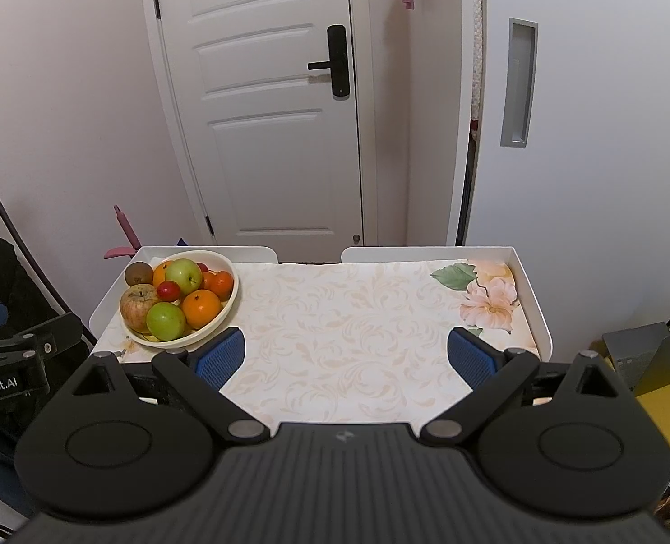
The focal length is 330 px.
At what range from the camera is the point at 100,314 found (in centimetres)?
44.4

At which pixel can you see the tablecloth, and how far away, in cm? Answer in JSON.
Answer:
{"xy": [348, 335], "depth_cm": 43.5}

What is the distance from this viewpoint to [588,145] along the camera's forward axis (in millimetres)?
414

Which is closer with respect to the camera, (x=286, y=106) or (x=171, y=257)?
(x=171, y=257)

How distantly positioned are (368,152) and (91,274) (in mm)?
1130

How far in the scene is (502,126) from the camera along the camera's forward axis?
16.69 inches

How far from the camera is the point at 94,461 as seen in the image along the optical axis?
0.134ft

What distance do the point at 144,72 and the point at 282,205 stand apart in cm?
87.3

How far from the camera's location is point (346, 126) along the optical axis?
48.23 inches

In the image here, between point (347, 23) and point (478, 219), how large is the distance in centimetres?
91.0

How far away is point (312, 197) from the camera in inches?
57.65

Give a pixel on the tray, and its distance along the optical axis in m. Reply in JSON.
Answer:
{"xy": [531, 301], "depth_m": 0.404}

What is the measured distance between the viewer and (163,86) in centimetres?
113.1

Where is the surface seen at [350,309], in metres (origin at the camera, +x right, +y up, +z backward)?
(0.021, -0.053, -0.468)

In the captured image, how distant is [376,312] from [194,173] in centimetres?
130.5

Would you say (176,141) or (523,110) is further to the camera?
(176,141)

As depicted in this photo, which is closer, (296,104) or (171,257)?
(171,257)

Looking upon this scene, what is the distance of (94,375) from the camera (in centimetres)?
7.1

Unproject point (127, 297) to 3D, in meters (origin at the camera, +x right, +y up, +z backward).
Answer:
(-0.295, -0.040, -0.410)
